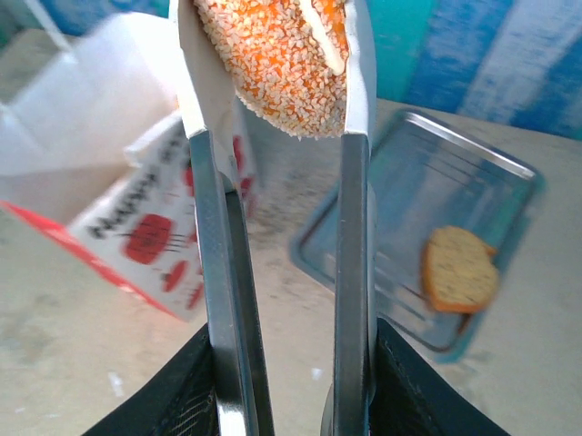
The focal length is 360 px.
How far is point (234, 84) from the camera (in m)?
0.127
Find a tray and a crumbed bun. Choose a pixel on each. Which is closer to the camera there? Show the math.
Tray: pixel (435, 177), depth ≈ 55.4 cm
Crumbed bun: pixel (459, 272), depth ≈ 45.5 cm
Depths: 45.5 < 55.4
Closer: crumbed bun
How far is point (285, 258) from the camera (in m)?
0.497
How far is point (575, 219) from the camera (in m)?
0.517
